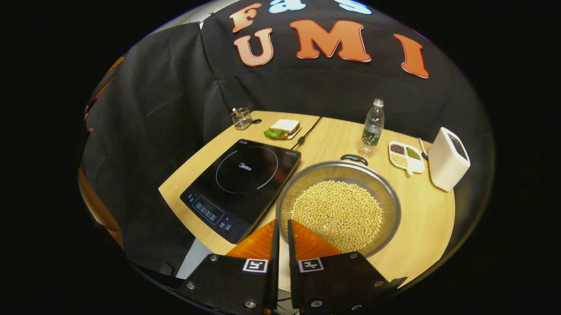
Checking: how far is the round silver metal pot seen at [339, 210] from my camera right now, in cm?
Approximately 28.7 centimetres.
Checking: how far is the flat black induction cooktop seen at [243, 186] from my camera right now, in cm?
Approximately 34.8 centimetres.
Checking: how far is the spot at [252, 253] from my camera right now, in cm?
Approximately 7.6 centimetres.
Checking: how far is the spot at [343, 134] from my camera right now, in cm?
Approximately 56.3 centimetres.
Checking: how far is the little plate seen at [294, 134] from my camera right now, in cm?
Approximately 58.3 centimetres.
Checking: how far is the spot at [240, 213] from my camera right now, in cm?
Approximately 28.6 centimetres.
